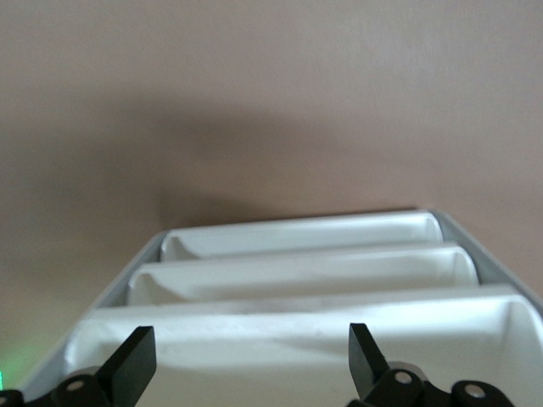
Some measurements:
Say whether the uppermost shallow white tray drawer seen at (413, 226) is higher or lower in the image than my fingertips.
higher
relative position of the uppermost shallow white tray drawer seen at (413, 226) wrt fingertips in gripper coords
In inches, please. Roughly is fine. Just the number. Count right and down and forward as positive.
[+5, -1, +5]
